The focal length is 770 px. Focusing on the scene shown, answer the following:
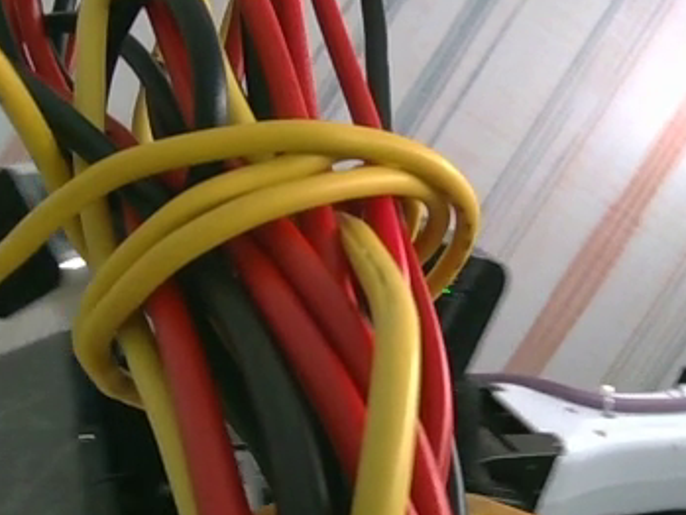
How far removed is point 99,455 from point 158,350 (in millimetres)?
138

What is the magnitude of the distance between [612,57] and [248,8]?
0.705 m

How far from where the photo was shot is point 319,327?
70mm

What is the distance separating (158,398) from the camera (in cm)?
7.0

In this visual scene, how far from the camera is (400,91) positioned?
728 millimetres

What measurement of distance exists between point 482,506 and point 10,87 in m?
0.072

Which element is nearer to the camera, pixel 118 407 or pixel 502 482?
pixel 118 407

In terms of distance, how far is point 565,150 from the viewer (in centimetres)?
72.6

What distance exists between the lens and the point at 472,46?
2.366 feet

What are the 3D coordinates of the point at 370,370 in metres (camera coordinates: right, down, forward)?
(0.002, 0.010, 0.067)

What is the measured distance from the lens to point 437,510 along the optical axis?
63mm

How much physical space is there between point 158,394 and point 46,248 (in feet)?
0.602

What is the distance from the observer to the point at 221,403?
0.068 meters

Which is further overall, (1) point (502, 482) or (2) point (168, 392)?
(1) point (502, 482)

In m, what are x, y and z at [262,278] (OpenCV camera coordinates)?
(-0.007, 0.002, 0.071)

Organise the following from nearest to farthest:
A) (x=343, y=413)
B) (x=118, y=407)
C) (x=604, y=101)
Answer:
(x=343, y=413), (x=118, y=407), (x=604, y=101)

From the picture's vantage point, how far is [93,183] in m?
0.077

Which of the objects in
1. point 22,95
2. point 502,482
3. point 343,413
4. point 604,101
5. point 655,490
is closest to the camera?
point 343,413

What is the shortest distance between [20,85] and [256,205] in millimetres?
37

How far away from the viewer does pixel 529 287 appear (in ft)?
2.428

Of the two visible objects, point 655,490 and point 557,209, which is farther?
point 557,209

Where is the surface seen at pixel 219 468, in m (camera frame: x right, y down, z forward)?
(-0.010, 0.017, 0.062)

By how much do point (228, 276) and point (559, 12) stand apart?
28.17 inches
